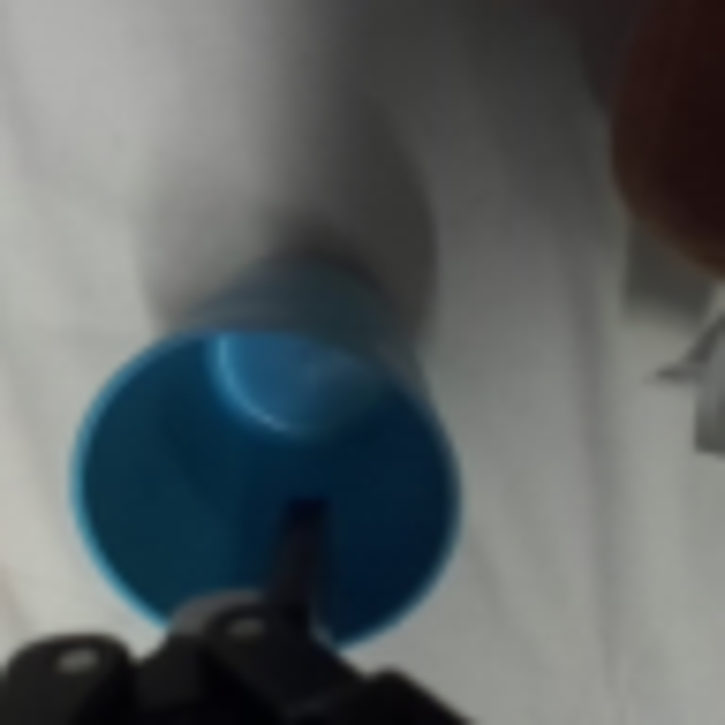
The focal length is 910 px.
> Is it the spot at x=524, y=426 or the spot at x=404, y=11 that's closer to the camera? Answer in a sentence.
The nearer to the camera, of the spot at x=524, y=426 and the spot at x=404, y=11, is the spot at x=404, y=11.
> How far from the camera would you say the spot at x=532, y=434 is in cm? Answer in a sentence.
The estimated depth of the spot at x=532, y=434 from the camera is 26.6 cm.
> Based on this photo, what's the distance between the spot at x=532, y=434 and the spot at x=524, y=426 in cm? Answer in a sentence.
The vector from the spot at x=532, y=434 to the spot at x=524, y=426 has a length of 0.3 cm.
> How much distance lies between the spot at x=101, y=381 and the spot at x=260, y=252, point to point in cm? Answer in a sentence.
The vector from the spot at x=101, y=381 to the spot at x=260, y=252 has a length of 6.1 cm.
> Calculate the distance from the spot at x=434, y=94 to the spot at x=404, y=11. (Unit: cm) Answer in a sentence.
The real-world distance between the spot at x=434, y=94 and the spot at x=404, y=11 is approximately 2.1 cm.
> How far is the spot at x=41, y=328 from where the picture was taken in cm? Answer in a sentence.
In camera coordinates, the spot at x=41, y=328 has a depth of 26.4 cm.
